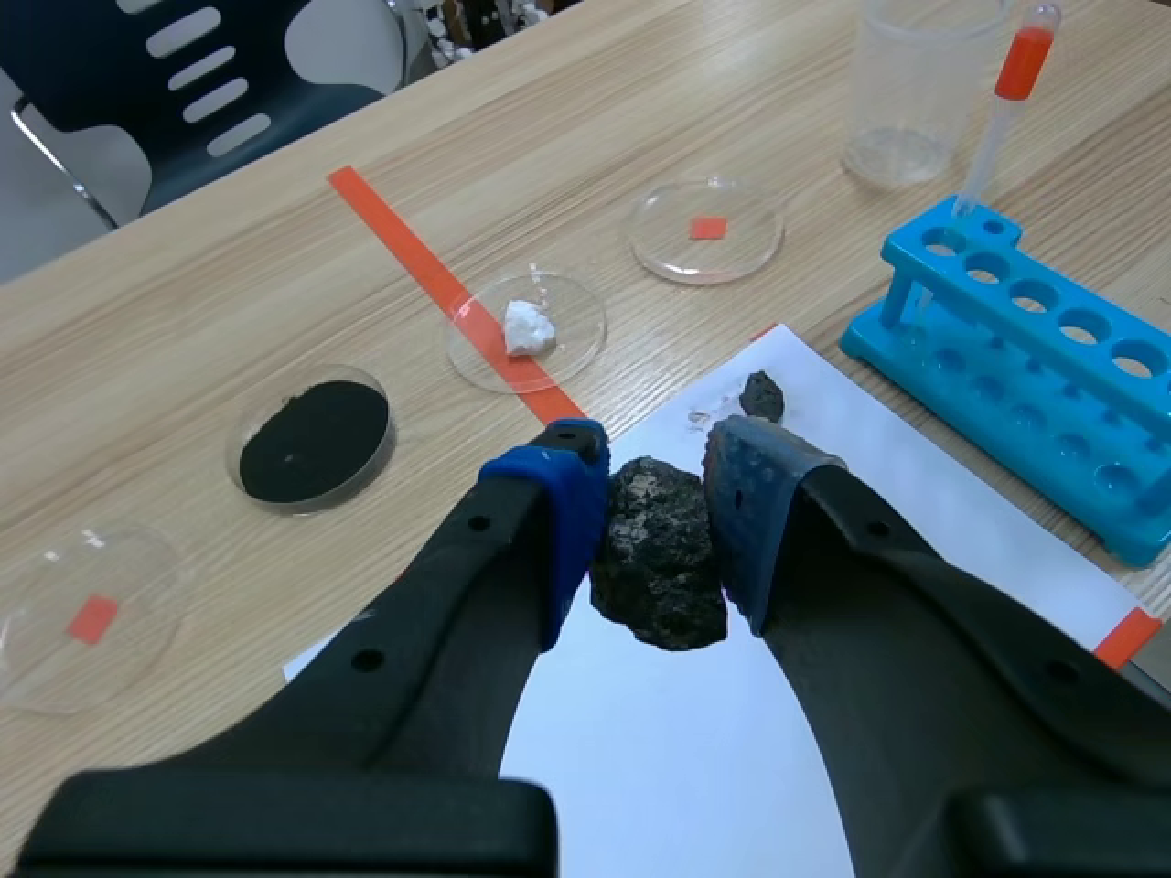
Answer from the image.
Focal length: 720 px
Query: How long is the mineral at (659, 558) at its longest point?
1) 3.7 cm
2) 6.7 cm
Result: 1
